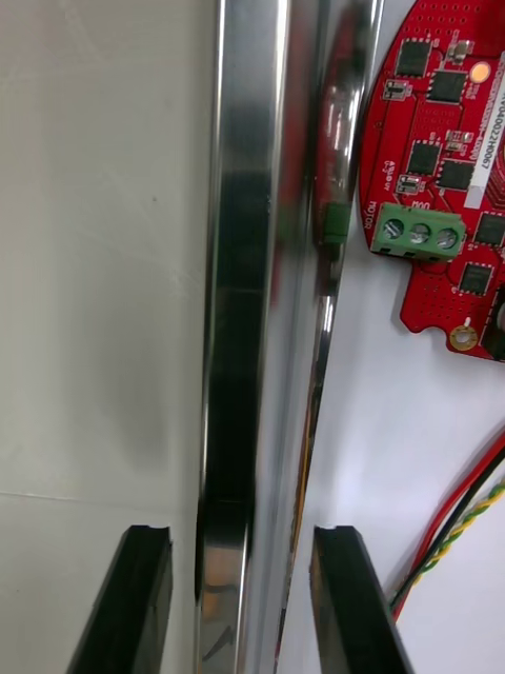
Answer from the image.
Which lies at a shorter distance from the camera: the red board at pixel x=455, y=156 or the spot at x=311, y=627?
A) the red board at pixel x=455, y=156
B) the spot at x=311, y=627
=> A
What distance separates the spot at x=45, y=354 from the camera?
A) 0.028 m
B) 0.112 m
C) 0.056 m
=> B
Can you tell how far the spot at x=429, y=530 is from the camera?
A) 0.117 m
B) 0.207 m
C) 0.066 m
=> A
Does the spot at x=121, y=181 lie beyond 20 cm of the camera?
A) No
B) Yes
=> A
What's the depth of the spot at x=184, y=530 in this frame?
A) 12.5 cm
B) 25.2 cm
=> A
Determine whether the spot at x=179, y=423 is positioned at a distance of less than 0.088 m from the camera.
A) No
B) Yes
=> A
